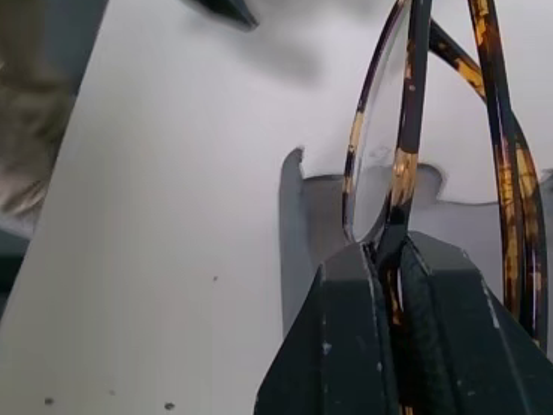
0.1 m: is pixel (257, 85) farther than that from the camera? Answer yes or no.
yes
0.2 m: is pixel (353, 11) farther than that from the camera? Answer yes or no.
yes
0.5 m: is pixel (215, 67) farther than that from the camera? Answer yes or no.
no
